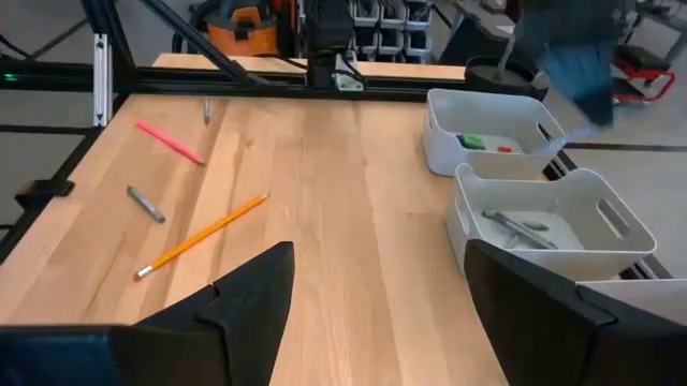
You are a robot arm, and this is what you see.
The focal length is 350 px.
Lateral offset, tool tip to the orange pencil @ (256, 202)? Reply in plain English. 5.1 in left.
By how much should the gripper move forward to bring its tips level with the orange pencil @ (256, 202)? Reply in plain English. It's 13.3 in.
